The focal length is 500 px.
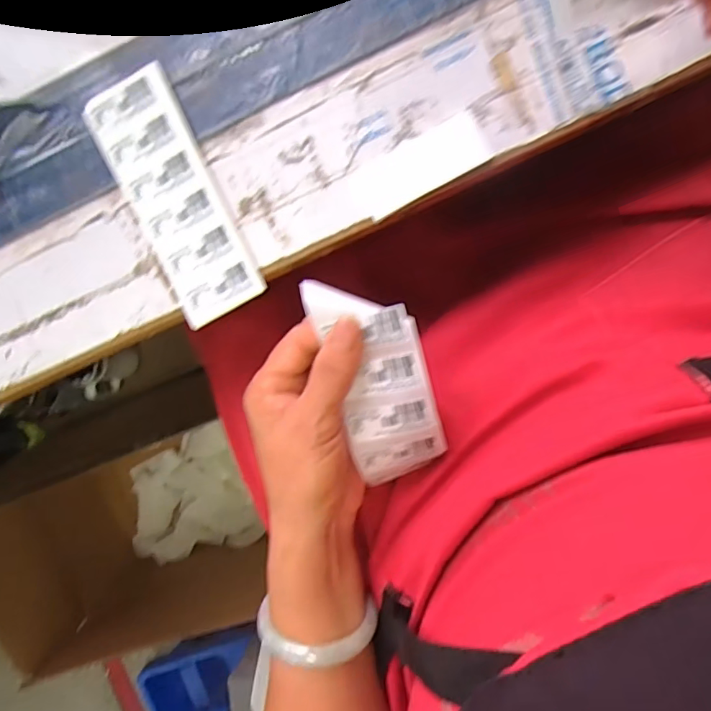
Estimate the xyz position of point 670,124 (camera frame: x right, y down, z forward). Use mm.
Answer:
(209, -154, 334)

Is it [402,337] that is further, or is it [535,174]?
[535,174]

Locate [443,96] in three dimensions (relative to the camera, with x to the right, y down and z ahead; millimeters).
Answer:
(52, -153, 297)

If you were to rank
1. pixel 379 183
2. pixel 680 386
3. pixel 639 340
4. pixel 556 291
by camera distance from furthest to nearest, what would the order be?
pixel 556 291, pixel 379 183, pixel 639 340, pixel 680 386

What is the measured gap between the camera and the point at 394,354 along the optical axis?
262 millimetres

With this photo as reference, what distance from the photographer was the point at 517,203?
15.23 inches

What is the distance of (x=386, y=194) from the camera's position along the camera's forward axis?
0.306m

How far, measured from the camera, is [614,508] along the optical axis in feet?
0.688

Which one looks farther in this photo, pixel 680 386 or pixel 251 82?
pixel 251 82

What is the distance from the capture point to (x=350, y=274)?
0.417 m

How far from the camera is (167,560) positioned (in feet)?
3.475

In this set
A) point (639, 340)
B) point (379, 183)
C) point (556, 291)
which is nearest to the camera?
point (639, 340)

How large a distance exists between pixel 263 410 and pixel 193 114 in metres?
0.191

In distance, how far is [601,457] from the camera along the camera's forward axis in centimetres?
23.0

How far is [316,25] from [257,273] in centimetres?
15.3

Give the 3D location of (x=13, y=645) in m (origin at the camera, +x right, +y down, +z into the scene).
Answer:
(-0.536, 0.455, 0.786)

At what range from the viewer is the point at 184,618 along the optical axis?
107.0 cm

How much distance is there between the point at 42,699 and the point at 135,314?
1.373 metres

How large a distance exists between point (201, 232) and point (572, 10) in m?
0.229

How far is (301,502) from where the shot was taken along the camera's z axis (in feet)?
0.852

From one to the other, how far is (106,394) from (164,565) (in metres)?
0.402

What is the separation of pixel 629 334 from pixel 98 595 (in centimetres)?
102.3
